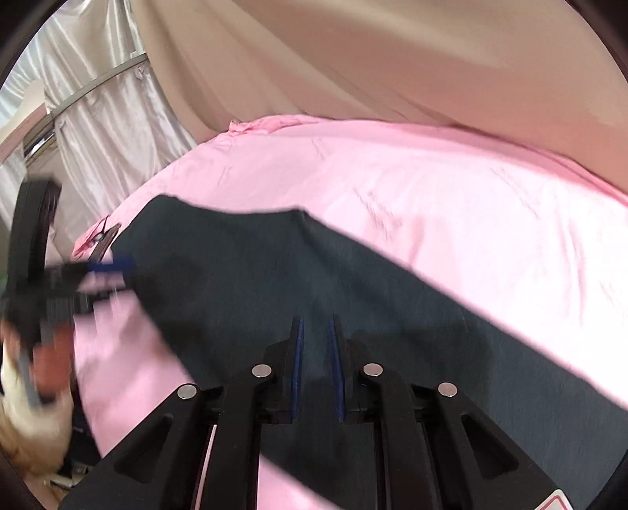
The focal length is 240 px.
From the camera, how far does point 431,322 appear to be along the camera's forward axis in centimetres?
15.9

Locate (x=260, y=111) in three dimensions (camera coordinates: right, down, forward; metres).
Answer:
(-0.158, -0.418, 0.565)

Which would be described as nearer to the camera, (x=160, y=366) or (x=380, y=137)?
(x=160, y=366)

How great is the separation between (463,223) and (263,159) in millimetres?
395

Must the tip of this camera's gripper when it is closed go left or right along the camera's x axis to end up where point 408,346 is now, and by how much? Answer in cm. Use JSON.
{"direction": "right", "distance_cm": 6.1}

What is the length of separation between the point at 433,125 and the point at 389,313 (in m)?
0.35

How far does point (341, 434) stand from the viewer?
0.12m

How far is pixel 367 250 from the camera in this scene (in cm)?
21.7

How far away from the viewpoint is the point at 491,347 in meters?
0.13

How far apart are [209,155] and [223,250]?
0.50 metres

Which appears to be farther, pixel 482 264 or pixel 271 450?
pixel 482 264

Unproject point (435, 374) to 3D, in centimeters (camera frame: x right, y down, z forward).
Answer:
(7.8, 7.3, 13.4)

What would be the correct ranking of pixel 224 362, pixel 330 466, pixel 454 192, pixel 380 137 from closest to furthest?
pixel 330 466, pixel 224 362, pixel 454 192, pixel 380 137

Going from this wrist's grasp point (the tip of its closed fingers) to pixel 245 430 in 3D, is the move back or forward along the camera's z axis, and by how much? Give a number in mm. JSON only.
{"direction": "back", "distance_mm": 78}

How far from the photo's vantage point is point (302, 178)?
1.166 ft

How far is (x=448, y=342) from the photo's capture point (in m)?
0.14

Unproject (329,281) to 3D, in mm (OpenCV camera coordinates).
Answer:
(10, 15, 207)

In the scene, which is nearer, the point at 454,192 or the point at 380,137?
the point at 454,192

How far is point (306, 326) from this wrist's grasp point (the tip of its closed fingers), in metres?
0.06

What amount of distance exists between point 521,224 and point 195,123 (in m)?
0.92

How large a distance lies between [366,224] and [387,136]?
23.6cm

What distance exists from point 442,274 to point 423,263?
21 mm

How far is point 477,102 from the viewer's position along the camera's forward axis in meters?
0.23

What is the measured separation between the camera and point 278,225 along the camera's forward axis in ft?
0.89

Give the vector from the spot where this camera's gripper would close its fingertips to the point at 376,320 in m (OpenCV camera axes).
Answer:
(0.043, 0.005, 0.043)

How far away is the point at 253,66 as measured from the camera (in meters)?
0.41

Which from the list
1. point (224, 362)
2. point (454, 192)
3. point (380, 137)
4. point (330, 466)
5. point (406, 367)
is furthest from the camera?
point (380, 137)
